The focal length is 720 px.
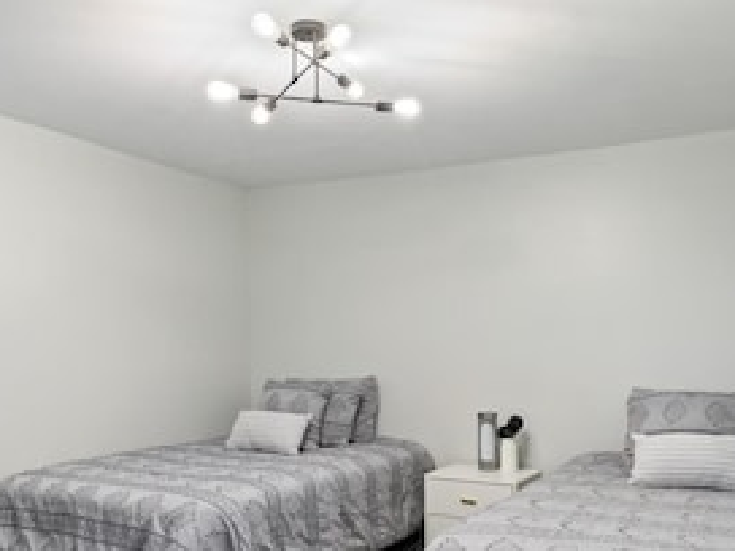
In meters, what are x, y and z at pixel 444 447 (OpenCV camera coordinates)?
(0.47, 1.06, 4.26)

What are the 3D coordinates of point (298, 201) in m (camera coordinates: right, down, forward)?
(-0.46, -0.47, 4.97)

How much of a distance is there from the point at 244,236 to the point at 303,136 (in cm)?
144

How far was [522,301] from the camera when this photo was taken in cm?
413

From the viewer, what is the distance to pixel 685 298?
12.2ft

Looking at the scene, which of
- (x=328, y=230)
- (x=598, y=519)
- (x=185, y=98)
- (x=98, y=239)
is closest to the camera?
(x=598, y=519)

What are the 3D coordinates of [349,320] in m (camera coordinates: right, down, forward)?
(-0.11, 0.32, 4.69)

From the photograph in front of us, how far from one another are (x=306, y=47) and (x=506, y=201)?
189 cm

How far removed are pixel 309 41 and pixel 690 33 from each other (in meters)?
1.34

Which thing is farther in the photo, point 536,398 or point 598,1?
point 536,398

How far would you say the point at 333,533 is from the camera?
10.6 ft

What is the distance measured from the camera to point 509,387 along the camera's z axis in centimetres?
412

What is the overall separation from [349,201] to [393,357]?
1.07 m

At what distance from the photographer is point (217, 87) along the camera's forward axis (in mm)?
2586

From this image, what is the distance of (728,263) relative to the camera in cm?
363

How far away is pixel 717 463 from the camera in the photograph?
9.43 ft

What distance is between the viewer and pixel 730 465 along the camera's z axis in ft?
9.38

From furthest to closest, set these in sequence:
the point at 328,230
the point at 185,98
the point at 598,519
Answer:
the point at 328,230
the point at 185,98
the point at 598,519

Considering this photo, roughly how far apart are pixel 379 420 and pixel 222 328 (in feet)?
4.07

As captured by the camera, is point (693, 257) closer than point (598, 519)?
No

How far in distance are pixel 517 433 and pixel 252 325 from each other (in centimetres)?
205

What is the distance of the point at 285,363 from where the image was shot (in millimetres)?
4903
